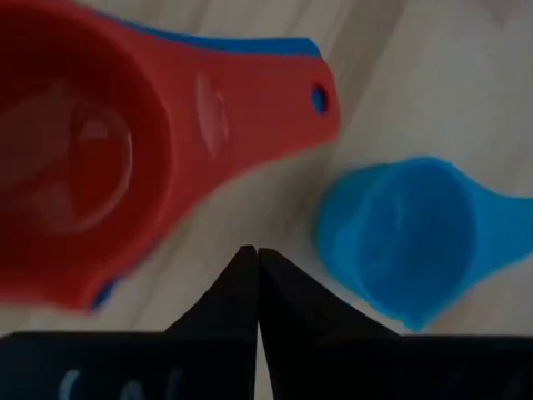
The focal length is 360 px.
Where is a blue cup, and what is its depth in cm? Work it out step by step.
Position in the image: (420, 232)
Endpoints: (323, 200), (492, 271)
Apparent size = sqrt((492 - 323)^2 + (271 - 200)^2) = 183 px
True size: about 8.7 cm
Distance = focal length * true size / apparent size = 360 * 8.7 / 183 = 17.1 cm
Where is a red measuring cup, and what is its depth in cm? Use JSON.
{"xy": [67, 118], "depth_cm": 13.1}
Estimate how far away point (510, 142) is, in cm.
22.4
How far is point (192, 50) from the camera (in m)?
0.100
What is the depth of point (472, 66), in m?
0.208
